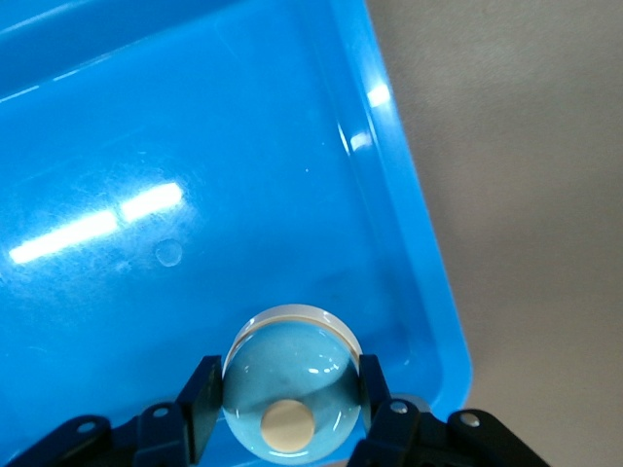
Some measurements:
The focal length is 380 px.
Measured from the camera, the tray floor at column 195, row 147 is 20.2 cm away.
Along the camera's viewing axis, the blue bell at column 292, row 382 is 13.6 cm out.
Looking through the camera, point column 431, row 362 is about 19.7 cm away.
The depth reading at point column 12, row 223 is 21.5 cm.
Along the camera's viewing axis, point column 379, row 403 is 11.9 cm out.
